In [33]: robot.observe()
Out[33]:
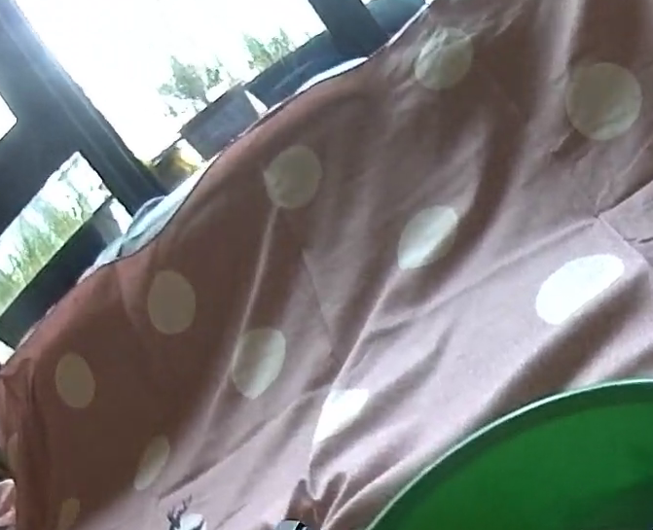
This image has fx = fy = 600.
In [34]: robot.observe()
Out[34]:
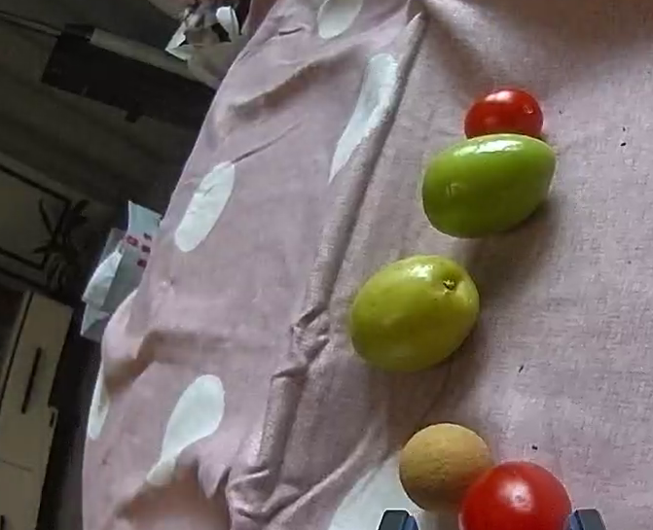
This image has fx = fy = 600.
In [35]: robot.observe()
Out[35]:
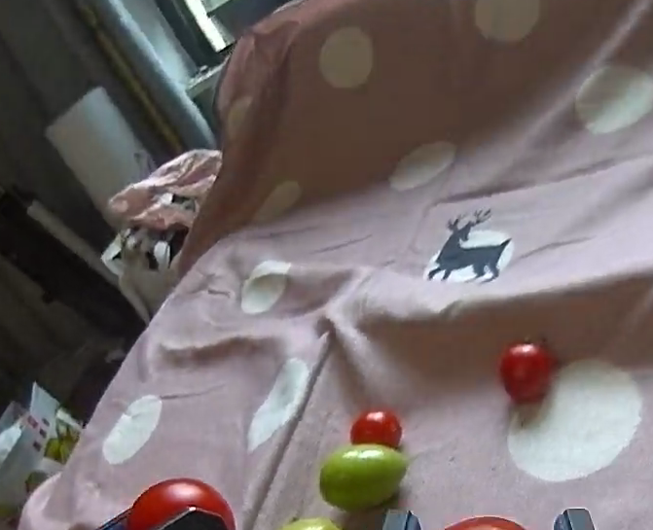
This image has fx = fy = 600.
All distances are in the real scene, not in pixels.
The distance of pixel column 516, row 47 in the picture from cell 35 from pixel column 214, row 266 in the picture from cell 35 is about 373 mm.
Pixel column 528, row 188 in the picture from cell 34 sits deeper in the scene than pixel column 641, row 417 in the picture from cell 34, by 49 mm.
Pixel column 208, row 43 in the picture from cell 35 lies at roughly 1418 mm from the camera.
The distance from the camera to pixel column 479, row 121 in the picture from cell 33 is 537 mm.
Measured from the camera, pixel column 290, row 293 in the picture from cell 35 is 497 mm away.
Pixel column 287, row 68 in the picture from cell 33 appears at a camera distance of 1290 mm.
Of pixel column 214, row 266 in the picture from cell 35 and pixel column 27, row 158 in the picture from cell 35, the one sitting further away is pixel column 27, row 158 in the picture from cell 35.
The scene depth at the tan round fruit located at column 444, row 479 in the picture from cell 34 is 147 mm.
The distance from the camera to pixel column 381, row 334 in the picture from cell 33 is 478 mm.
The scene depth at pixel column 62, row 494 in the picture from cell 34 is 1872 mm.
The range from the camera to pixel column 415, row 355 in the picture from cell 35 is 340 mm.
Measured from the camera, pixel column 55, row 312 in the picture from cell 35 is 1928 mm away.
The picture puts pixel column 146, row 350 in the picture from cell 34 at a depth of 393 mm.
